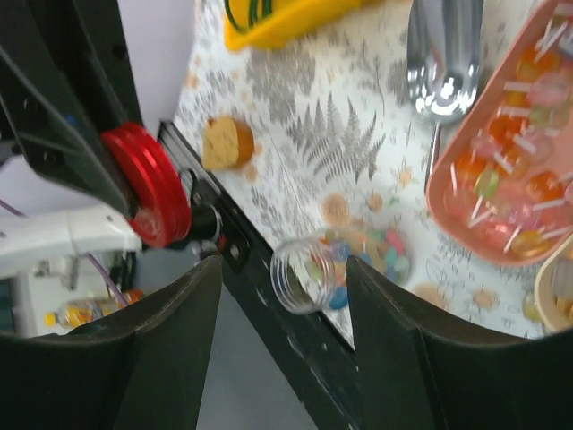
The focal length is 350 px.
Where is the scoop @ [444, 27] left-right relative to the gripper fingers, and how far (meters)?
0.123 meters to the right
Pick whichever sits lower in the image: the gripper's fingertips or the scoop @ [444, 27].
the gripper's fingertips
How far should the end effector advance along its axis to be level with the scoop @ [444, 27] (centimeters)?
~20.7 centimeters
